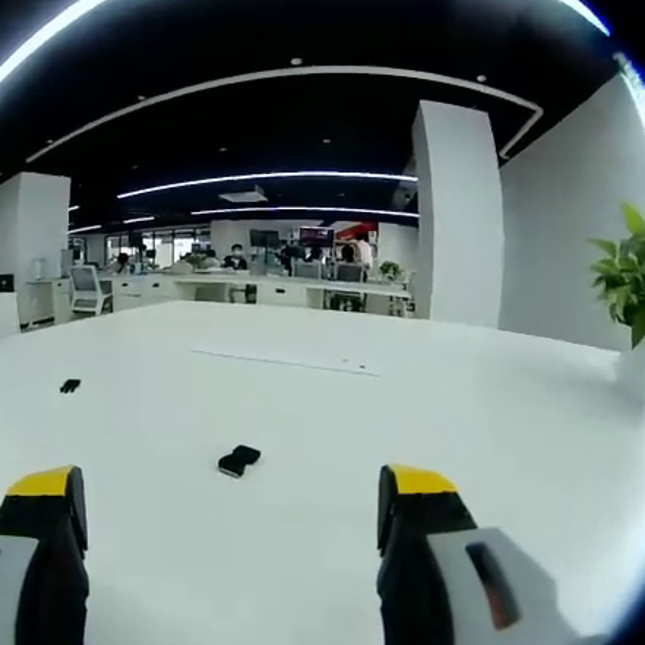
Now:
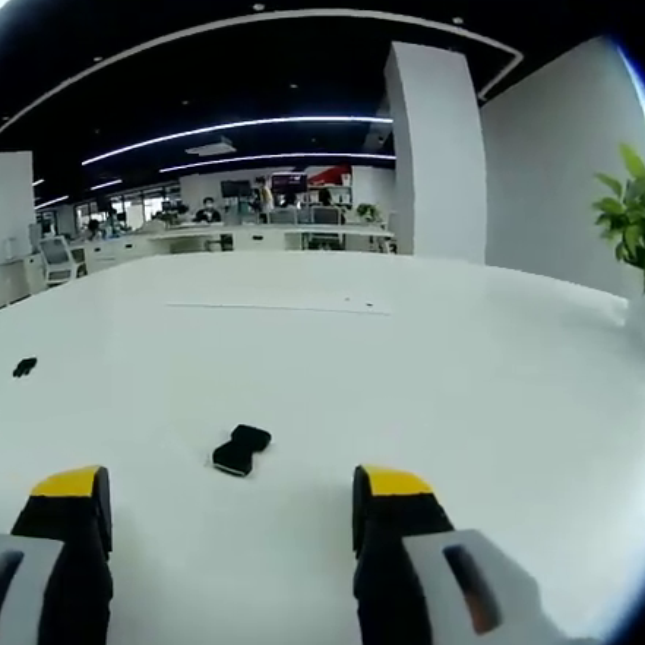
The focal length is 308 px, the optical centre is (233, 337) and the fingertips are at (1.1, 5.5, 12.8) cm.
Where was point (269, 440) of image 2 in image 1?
[259, 456]
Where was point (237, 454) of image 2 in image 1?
[235, 463]
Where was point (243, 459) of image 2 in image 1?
[239, 466]
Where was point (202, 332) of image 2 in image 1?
[218, 379]
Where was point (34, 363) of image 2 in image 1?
[78, 384]
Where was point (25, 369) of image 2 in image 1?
[71, 387]
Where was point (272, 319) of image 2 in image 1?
[278, 374]
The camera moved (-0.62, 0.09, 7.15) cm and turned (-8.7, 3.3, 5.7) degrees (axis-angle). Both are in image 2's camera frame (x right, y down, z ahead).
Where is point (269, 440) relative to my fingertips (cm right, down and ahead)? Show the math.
Match in image 1: (259, 456)
Lens distortion: too large to triangulate
Depth ~ 15.5 cm
Right of the camera ~ 1.9 cm
Down from the camera ~ 5.4 cm
Offset = (right, down, depth) - fingertips = (1.9, 5.4, 15.5) - (1.1, 5.5, 12.8) = (0.8, -0.1, 2.7) cm
Between the fingers? no
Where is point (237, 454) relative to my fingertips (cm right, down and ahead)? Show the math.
Match in image 1: (235, 463)
Lens distortion: too large to triangulate
Depth ~ 14.6 cm
Right of the camera ~ 0.2 cm
Down from the camera ~ 5.8 cm
Offset = (right, down, depth) - fingertips = (0.2, 5.8, 14.6) - (1.1, 5.5, 12.8) = (-0.9, 0.3, 1.8) cm
Between the fingers? no
